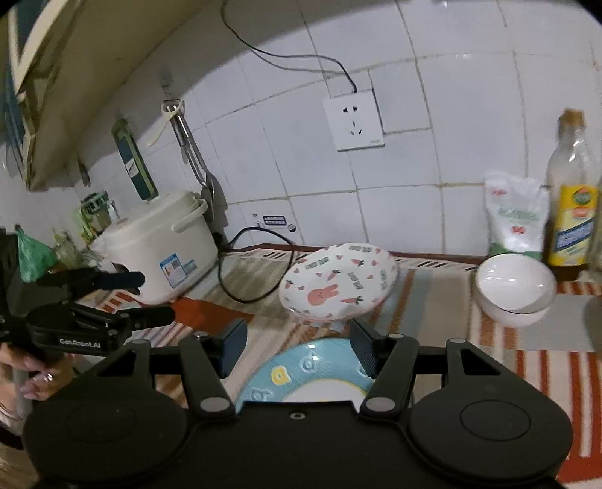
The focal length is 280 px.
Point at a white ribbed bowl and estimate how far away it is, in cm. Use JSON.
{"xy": [513, 288], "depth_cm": 31.0}
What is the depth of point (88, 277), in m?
0.24
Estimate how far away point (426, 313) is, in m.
0.37
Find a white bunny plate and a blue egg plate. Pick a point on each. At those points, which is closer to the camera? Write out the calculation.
White bunny plate: pixel (338, 286), depth ≈ 47.7 cm
Blue egg plate: pixel (301, 371), depth ≈ 33.6 cm
Compare the depths: 33.6 < 47.7
Closer to the camera: blue egg plate
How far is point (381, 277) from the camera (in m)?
0.45
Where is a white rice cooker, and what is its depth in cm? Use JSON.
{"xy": [158, 245], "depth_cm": 54.6}
